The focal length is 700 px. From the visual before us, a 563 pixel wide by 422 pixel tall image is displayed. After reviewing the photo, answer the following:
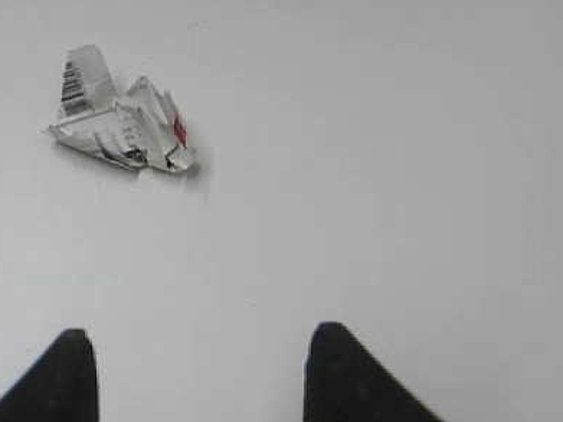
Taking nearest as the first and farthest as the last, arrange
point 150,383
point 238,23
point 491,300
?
1. point 150,383
2. point 491,300
3. point 238,23

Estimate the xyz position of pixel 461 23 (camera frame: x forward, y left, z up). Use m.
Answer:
(0.405, -0.098, 0.102)

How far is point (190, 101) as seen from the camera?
0.36 meters

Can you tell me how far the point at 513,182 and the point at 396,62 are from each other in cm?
8.7

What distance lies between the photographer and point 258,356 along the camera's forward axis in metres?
0.31

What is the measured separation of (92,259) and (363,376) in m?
0.24

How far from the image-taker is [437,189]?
360mm

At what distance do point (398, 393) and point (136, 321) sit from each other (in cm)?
23.0

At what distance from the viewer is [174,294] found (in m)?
0.32

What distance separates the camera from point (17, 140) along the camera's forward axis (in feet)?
1.10

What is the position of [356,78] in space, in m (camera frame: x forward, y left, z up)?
(0.380, -0.039, 0.069)

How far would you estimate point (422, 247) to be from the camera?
34.6 centimetres

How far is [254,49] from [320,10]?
0.05m

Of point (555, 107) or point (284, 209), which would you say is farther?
point (555, 107)

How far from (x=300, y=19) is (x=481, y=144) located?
0.12 m

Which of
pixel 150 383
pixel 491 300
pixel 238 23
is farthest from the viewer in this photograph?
pixel 238 23

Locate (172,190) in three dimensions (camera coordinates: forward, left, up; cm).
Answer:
(33.8, 5.3, 1.0)

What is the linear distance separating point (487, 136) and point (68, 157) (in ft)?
0.70

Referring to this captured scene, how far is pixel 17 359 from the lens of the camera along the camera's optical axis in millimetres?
295

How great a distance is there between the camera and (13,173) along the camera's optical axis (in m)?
0.33

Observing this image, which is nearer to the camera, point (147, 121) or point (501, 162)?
point (147, 121)

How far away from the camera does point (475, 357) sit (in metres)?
0.33

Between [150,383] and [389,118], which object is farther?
[389,118]
